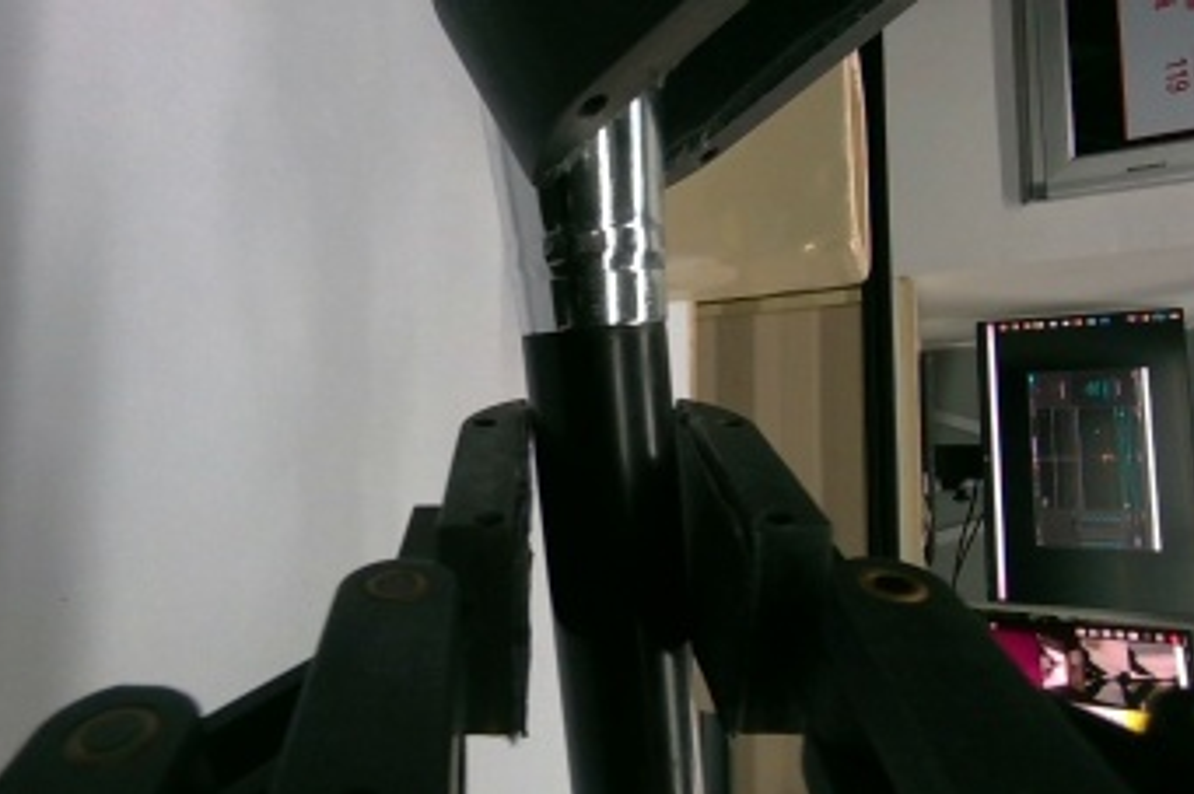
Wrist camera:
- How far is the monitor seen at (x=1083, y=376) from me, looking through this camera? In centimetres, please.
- 157.7 centimetres.
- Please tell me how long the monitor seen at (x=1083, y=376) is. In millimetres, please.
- 598 millimetres.
